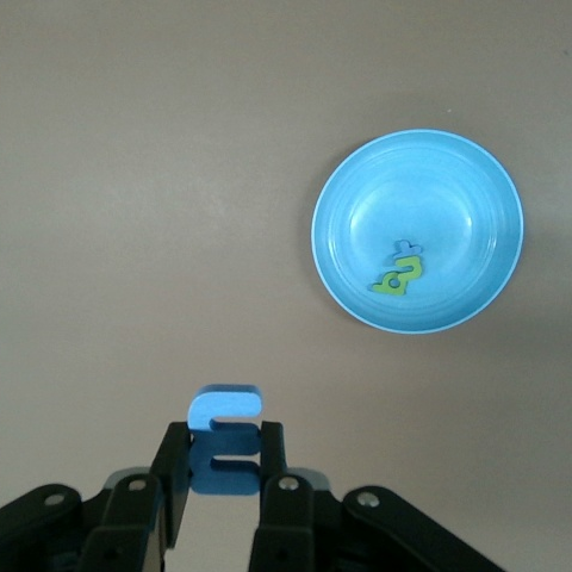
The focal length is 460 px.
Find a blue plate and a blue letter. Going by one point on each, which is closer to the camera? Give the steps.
Blue plate: at (452, 191), depth ≈ 46.0 cm
Blue letter: at (225, 441), depth ≈ 14.5 cm
Compare the depths: 14.5 < 46.0
Answer: blue letter
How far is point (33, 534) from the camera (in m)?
0.099
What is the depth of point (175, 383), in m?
0.547
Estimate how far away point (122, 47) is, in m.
0.497
